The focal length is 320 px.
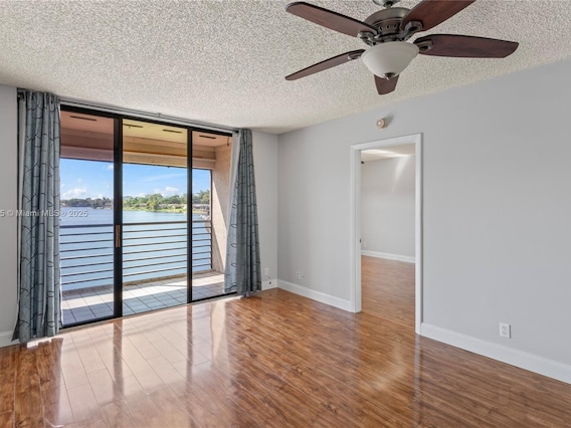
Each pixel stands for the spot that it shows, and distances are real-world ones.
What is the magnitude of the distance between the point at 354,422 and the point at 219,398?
37.4 inches

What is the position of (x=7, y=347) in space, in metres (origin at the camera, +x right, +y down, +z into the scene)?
(-2.71, 1.30, 3.05)

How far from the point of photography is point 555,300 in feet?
8.63

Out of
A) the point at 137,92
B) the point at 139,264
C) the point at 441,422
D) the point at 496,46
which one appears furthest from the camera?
the point at 139,264

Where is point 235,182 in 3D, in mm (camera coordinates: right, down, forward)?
(-750, -476, 4758)

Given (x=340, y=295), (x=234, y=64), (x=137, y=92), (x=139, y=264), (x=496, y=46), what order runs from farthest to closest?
(x=139, y=264) → (x=340, y=295) → (x=137, y=92) → (x=234, y=64) → (x=496, y=46)

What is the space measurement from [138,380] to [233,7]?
2.76 meters

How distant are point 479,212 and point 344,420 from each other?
223cm

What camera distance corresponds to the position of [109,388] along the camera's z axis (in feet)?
7.88

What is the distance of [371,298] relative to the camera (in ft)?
15.4

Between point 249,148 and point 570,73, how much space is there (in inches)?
142

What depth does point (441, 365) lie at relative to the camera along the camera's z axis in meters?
2.79

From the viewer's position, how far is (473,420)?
208 centimetres

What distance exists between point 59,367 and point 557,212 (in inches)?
171

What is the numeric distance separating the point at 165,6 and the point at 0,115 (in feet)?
7.91

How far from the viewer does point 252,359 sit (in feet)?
9.43

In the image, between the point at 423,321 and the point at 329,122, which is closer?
the point at 423,321

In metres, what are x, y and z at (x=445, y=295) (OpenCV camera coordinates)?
(1.65, 0.84, 3.29)

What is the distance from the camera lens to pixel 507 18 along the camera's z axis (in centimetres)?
196

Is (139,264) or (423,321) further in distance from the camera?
(139,264)

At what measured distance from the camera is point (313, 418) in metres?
2.08

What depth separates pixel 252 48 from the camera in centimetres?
232
